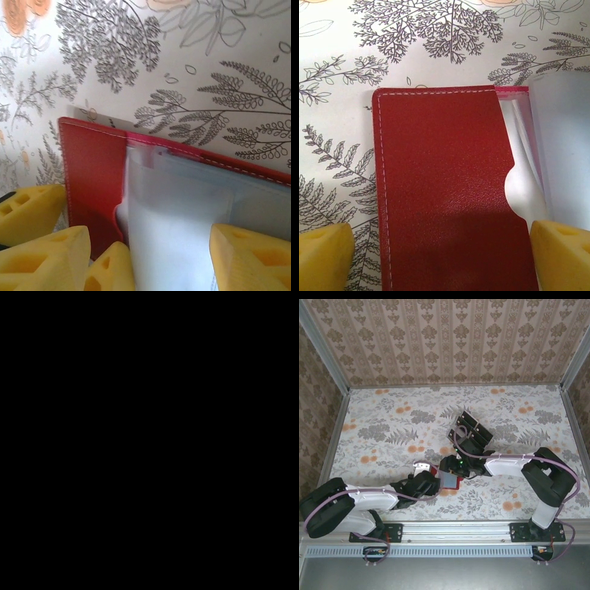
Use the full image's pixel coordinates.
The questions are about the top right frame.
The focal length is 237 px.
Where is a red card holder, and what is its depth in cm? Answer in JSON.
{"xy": [441, 201], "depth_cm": 9.4}
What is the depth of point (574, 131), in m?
0.11
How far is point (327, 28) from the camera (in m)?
0.12
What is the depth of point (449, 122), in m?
0.10
